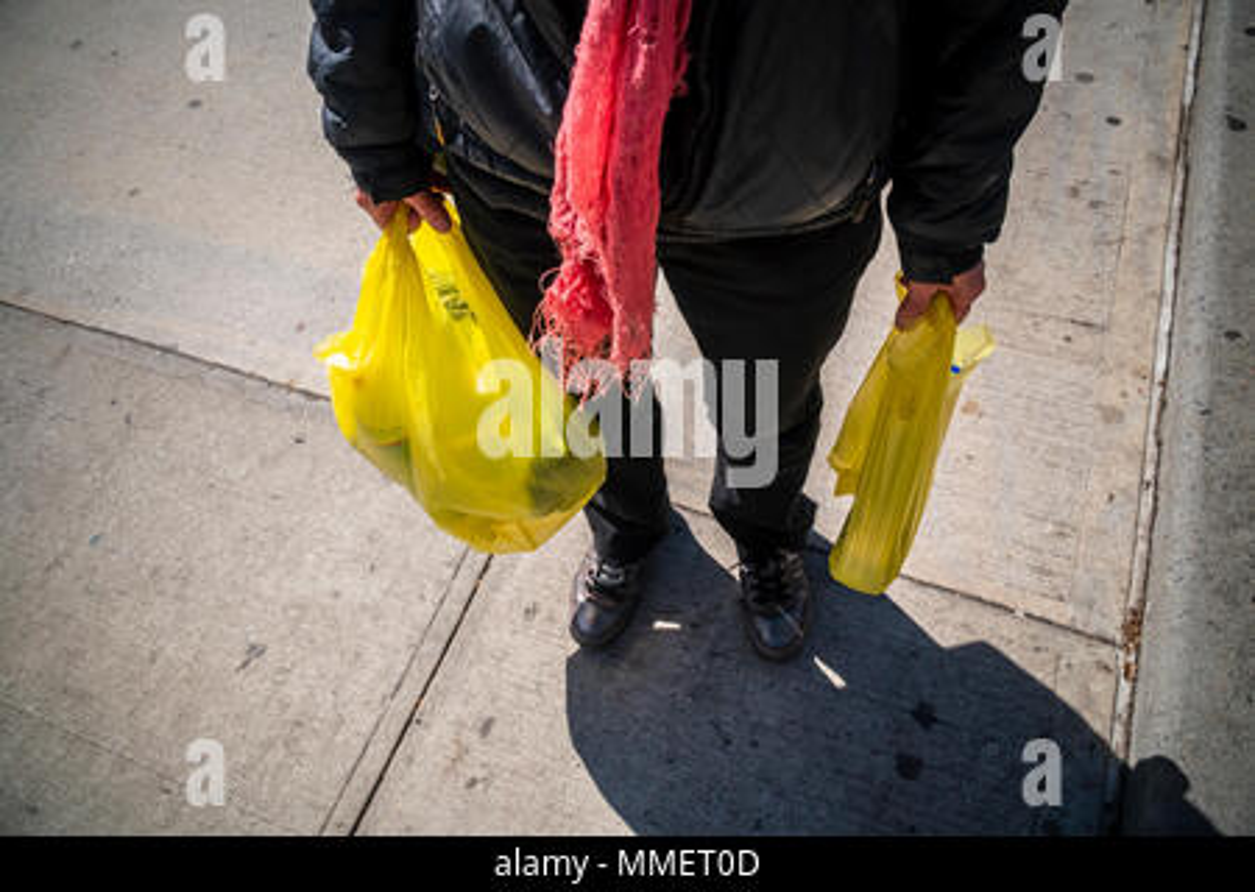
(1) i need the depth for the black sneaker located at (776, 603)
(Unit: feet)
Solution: 5.0
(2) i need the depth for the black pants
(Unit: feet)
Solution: 3.8
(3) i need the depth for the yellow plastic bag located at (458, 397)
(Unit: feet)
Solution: 4.2
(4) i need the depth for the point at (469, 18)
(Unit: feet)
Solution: 3.1
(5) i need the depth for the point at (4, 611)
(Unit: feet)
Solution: 5.6
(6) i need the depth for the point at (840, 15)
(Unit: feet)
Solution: 2.8
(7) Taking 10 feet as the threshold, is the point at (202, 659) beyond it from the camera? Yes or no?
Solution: No
